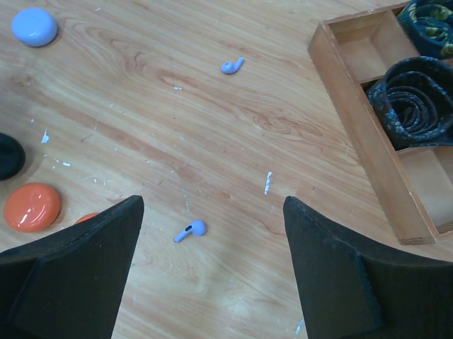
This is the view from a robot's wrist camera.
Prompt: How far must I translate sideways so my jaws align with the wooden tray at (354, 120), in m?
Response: Right: 0.151m.

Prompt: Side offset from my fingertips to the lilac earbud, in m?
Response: Left: 0.027m.

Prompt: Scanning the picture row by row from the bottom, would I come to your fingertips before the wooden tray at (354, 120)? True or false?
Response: True.

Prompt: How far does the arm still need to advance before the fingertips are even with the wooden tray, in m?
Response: Approx. 0.156m.

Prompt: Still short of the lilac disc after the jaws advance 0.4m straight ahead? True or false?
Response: False.

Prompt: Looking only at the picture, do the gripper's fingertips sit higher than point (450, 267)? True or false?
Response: True.

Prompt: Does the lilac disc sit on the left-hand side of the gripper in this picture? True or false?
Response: True.

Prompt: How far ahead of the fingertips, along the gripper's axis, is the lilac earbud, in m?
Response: Approx. 0.046m.

